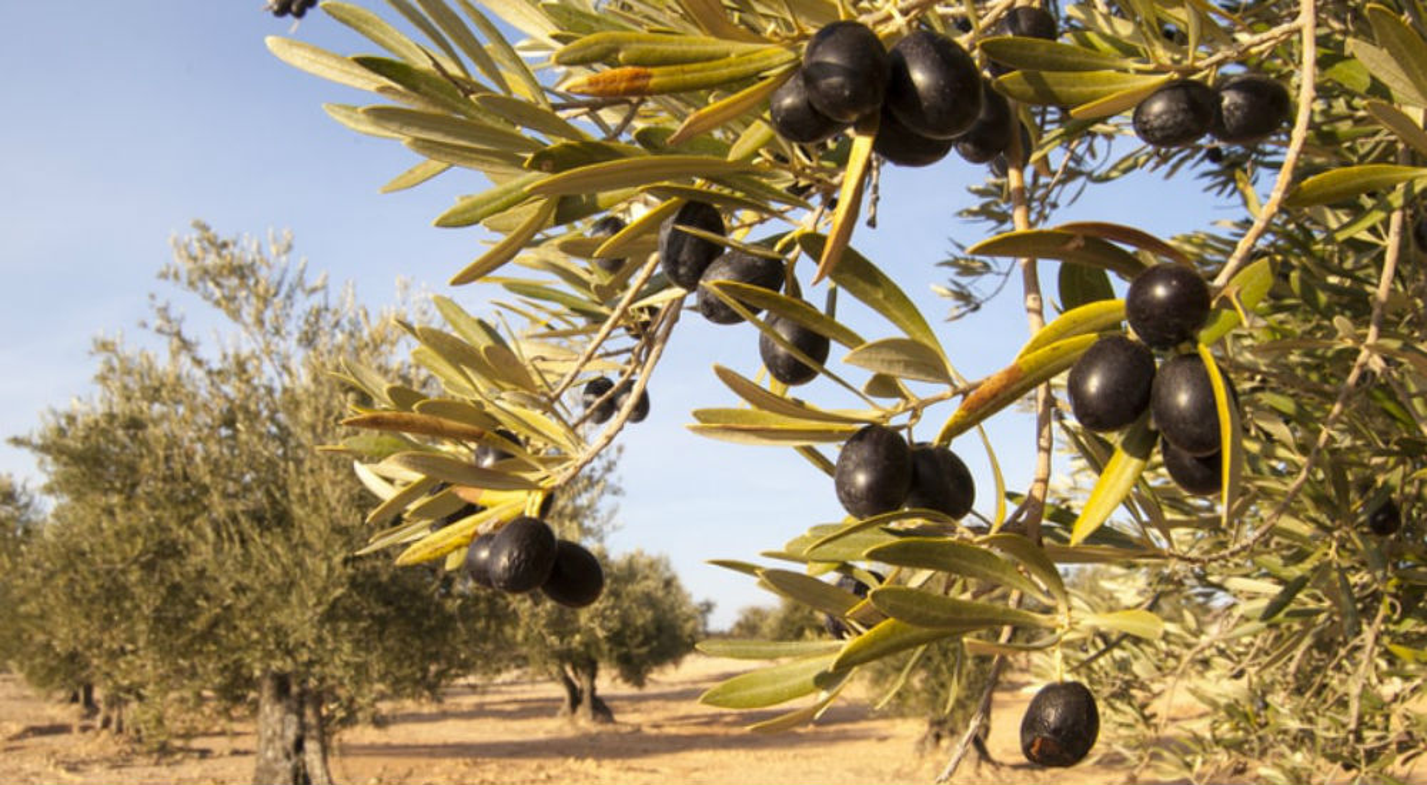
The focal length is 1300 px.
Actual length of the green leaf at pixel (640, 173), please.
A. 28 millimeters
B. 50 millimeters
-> B. 50 millimeters
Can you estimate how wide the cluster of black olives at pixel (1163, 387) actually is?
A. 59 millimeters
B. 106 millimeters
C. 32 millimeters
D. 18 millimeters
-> C. 32 millimeters
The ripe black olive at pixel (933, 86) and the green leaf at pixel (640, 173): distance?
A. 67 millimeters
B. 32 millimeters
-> A. 67 millimeters
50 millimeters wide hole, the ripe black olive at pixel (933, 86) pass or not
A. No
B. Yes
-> B. Yes
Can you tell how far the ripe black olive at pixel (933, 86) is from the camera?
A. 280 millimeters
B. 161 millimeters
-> A. 280 millimeters
